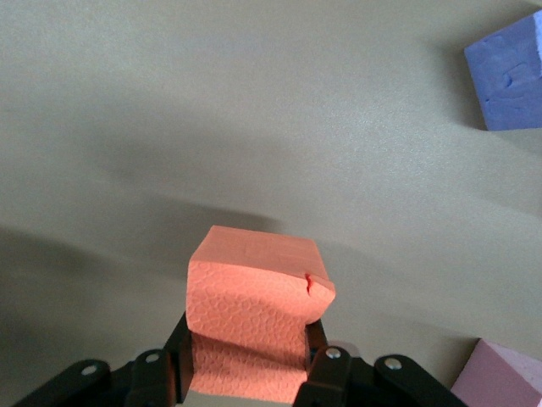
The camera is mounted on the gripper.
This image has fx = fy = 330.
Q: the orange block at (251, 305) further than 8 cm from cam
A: yes
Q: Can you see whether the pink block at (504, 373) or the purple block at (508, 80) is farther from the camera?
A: pink block
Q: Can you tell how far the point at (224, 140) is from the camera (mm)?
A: 232
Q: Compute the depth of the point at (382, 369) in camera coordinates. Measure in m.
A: 0.104
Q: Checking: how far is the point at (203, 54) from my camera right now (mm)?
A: 221
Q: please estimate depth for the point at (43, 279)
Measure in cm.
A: 25.7
